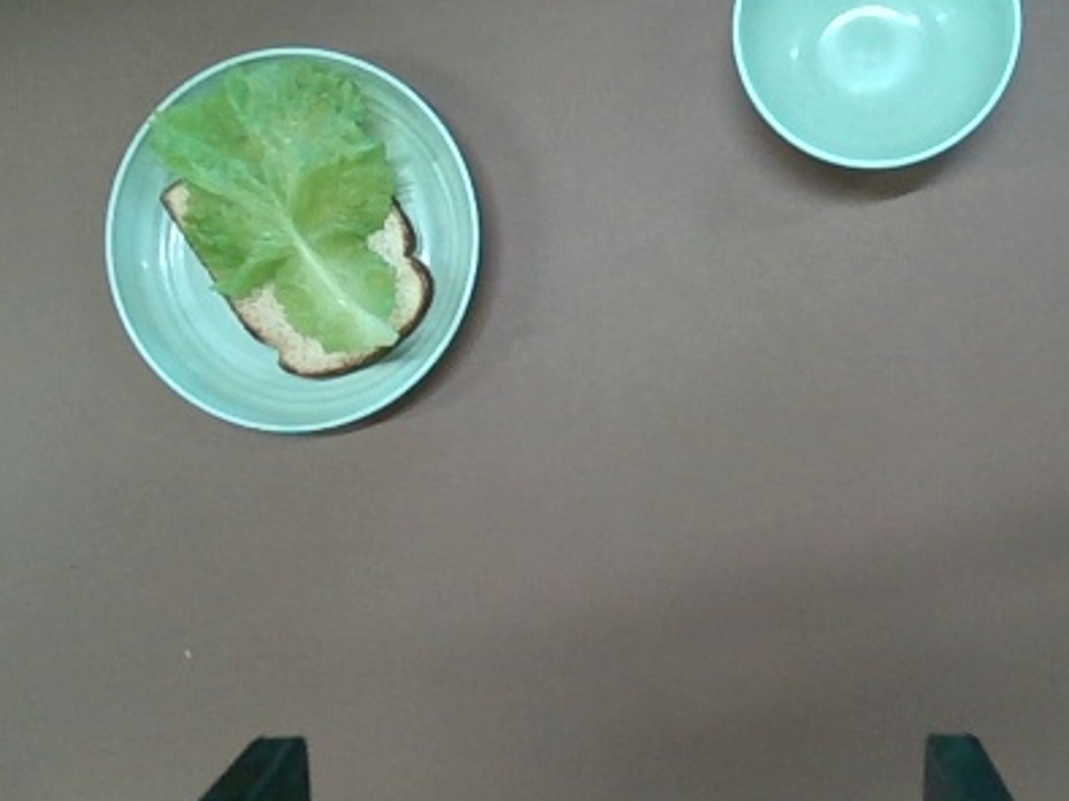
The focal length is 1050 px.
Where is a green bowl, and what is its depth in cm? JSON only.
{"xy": [878, 1], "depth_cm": 53.1}
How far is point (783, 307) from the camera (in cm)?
54.9
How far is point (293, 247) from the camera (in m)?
0.53
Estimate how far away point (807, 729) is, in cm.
54.7
